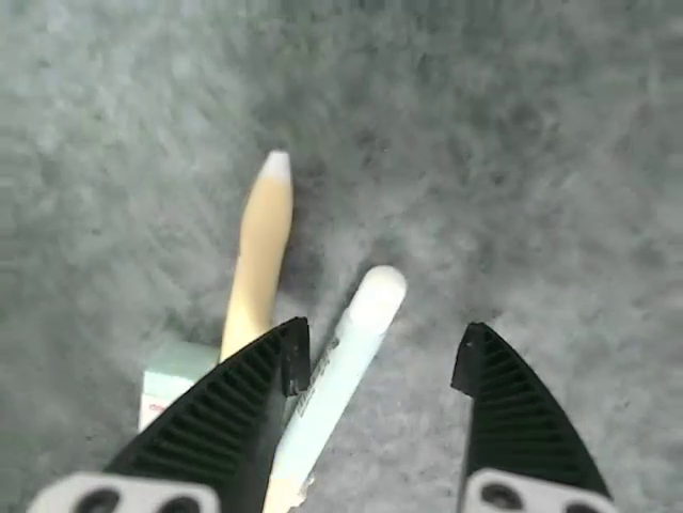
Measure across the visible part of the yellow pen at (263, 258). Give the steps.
Actual span: about 1.1 cm
Opposite edges: (238, 254), (282, 261)
Apparent span = sqrt((282 - 238)^2 + (261 - 254)^2) = 45 px
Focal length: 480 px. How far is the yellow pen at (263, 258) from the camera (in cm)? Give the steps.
Depth = focal length * actual span / apparent span = 480 * 1.1 / 45 = 11.7 cm
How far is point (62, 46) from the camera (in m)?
0.109
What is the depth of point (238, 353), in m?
0.109
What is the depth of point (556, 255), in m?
0.124
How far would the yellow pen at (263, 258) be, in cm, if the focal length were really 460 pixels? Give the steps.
Depth = focal length * actual span / apparent span = 460 * 1.1 / 45 = 11.2 cm
